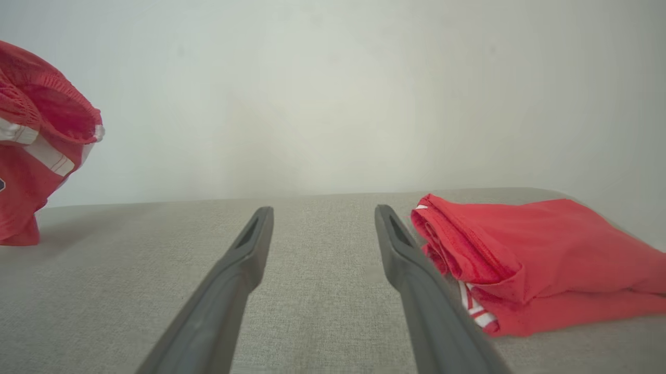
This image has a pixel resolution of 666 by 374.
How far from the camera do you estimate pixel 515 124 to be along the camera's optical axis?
1.594 feet

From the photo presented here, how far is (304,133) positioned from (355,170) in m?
0.133

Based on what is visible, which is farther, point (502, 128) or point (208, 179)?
point (208, 179)

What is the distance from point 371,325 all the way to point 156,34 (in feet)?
2.000

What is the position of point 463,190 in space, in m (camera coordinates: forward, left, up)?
(0.421, -0.217, 0.026)

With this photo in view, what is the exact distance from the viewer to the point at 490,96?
468 mm

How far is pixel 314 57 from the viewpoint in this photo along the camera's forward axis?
460 millimetres

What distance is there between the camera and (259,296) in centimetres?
22.9

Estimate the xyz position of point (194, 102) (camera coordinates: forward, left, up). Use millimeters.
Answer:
(507, 280, 212)

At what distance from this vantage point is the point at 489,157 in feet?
1.703

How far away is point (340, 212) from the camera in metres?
0.355

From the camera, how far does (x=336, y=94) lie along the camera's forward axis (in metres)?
0.485

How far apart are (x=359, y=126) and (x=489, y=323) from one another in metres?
0.414

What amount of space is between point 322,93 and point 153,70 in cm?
33.8

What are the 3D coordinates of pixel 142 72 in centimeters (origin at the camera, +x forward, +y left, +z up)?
(48.8, 37.9, 26.6)

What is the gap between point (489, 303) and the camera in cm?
19.2

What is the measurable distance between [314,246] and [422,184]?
35.8 centimetres

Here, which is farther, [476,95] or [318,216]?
[476,95]

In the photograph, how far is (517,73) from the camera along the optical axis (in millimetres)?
447

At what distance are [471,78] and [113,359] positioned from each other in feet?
2.010

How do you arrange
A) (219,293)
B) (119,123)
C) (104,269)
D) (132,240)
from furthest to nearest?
1. (119,123)
2. (132,240)
3. (104,269)
4. (219,293)

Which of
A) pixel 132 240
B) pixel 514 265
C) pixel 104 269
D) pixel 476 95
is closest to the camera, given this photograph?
pixel 514 265

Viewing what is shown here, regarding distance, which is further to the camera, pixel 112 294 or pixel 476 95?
pixel 476 95
